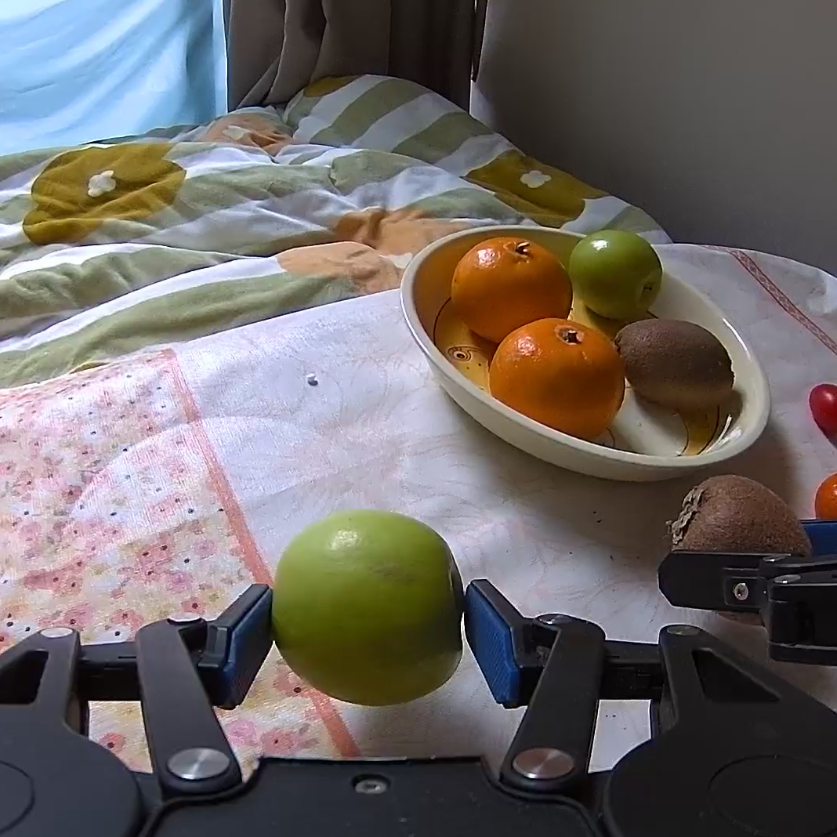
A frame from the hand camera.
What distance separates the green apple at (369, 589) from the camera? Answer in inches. From the look of it, the green apple at (369, 589) is 5.0 inches from the camera.
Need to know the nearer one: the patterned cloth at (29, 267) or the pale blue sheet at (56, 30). Out of the patterned cloth at (29, 267) and the pale blue sheet, closest to the camera is the patterned cloth.
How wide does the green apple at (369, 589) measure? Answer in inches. The real-world width of the green apple at (369, 589) is close to 1.7 inches.
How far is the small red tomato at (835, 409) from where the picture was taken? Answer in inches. The distance between the camera and the small red tomato at (835, 409) comes out to 10.9 inches.
